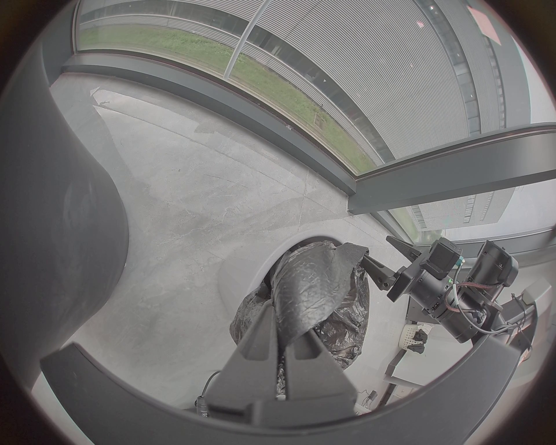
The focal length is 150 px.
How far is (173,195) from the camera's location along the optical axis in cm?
28.9

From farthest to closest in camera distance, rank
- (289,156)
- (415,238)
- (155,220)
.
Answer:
(415,238)
(289,156)
(155,220)

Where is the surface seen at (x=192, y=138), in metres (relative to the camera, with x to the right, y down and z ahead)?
(-0.217, -0.216, 0.315)

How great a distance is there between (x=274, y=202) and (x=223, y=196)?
0.14 m

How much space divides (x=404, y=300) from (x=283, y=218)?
5.596 ft

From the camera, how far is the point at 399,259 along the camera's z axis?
1032 mm

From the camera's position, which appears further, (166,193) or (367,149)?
(367,149)

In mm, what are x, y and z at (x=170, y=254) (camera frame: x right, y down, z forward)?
(-232, 65, 276)

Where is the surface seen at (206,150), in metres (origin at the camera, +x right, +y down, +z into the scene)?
(-0.183, -0.187, 0.334)

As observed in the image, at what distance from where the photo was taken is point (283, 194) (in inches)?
17.61

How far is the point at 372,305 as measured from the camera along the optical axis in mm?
730

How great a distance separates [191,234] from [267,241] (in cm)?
19.4

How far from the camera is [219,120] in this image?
35.5 centimetres

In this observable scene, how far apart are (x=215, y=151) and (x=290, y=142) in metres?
0.23

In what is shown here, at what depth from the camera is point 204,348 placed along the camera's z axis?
0.28 meters

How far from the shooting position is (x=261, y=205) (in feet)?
1.33

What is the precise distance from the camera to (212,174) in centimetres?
33.9

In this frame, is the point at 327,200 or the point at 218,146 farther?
the point at 327,200

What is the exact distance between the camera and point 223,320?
1.044ft

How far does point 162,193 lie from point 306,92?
1.512 feet

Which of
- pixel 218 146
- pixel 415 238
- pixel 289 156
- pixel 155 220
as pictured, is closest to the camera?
pixel 155 220

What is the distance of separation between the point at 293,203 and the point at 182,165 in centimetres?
32.6

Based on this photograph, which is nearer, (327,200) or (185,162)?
(185,162)
